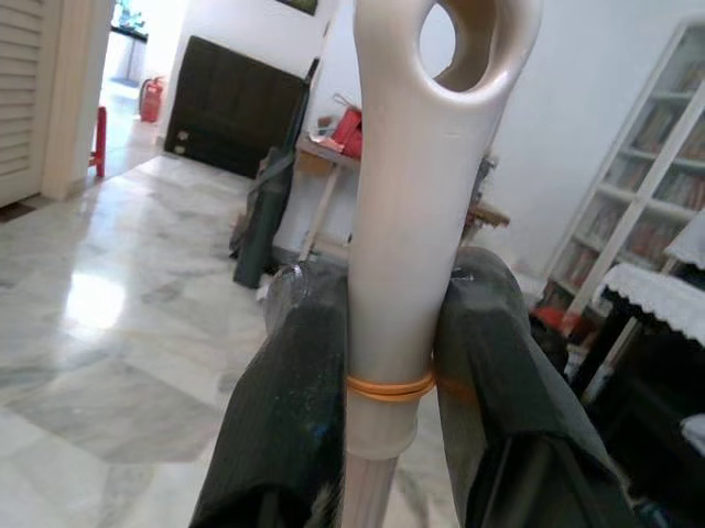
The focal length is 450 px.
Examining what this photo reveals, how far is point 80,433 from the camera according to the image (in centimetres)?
102.5

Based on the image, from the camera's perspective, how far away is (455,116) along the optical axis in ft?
0.223

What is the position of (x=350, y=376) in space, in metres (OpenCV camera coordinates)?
(-0.001, 0.024, 0.095)

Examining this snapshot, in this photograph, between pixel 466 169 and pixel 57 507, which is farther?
pixel 57 507

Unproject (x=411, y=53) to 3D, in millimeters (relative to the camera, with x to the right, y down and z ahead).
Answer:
(8, -31, 65)

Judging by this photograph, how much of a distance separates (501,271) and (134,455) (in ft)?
3.789

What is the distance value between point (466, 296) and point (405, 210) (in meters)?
0.024

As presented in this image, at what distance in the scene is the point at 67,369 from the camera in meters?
1.179

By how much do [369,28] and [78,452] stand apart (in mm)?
1192

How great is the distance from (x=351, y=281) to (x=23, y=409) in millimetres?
1253

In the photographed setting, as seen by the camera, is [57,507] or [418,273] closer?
[418,273]

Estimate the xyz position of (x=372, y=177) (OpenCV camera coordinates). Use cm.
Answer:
(0.3, -1.5, 7.7)

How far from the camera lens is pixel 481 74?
0.078 m

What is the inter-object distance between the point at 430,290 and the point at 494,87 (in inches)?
1.44

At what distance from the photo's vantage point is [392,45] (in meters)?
0.064

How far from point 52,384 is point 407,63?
134.2 cm

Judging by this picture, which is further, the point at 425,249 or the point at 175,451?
the point at 175,451

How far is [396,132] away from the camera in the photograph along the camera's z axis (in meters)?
0.071

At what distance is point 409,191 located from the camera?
0.074 m

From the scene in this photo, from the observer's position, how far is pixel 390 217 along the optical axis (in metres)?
0.077

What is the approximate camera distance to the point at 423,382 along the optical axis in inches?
3.78
